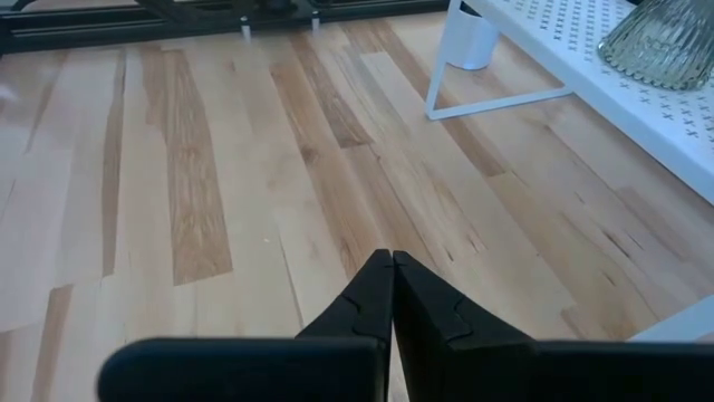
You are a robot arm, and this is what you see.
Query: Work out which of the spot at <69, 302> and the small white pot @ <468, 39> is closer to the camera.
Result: The spot at <69, 302>
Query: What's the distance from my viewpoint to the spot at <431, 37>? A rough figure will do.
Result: Roughly 0.57 metres
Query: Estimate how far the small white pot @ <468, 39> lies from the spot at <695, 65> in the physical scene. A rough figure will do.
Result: Roughly 0.30 metres
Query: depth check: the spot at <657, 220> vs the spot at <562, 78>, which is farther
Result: The spot at <657, 220>
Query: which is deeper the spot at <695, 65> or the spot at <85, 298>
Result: The spot at <85, 298>
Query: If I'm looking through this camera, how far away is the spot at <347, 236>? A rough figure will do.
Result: Roughly 0.32 metres
